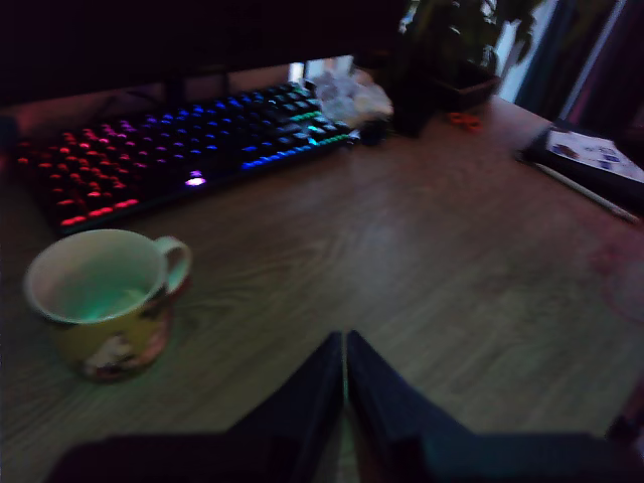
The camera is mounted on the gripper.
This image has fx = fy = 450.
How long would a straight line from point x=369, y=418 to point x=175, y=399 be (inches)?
About 10.8 inches, straight-line.

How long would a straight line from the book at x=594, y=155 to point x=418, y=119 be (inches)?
About 9.8 inches, straight-line.

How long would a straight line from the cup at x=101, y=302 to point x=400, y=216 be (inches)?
About 12.4 inches, straight-line.

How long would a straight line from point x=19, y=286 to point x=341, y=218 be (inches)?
About 11.9 inches, straight-line.

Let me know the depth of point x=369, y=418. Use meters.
That's 0.085 meters.

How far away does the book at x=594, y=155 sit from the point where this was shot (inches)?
25.1 inches.

